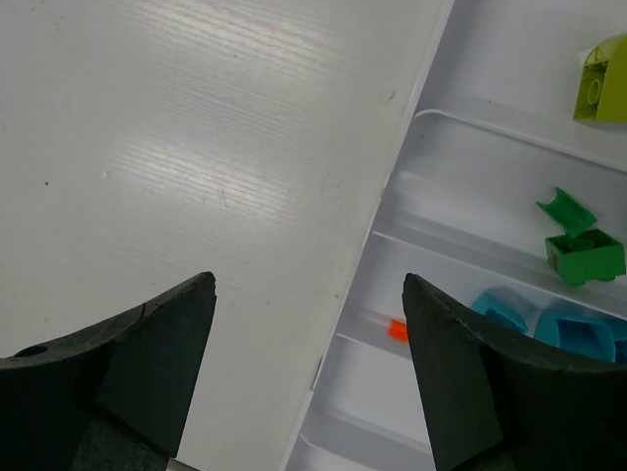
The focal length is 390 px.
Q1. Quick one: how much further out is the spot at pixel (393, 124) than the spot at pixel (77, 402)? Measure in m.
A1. 0.19

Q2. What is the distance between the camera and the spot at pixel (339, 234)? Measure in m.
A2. 0.29

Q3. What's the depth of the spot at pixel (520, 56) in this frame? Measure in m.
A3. 0.23

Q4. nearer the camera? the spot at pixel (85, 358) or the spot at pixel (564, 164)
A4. spot at pixel (85, 358)

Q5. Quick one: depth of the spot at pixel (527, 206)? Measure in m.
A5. 0.25

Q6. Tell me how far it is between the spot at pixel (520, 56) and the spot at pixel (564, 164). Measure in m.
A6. 0.07

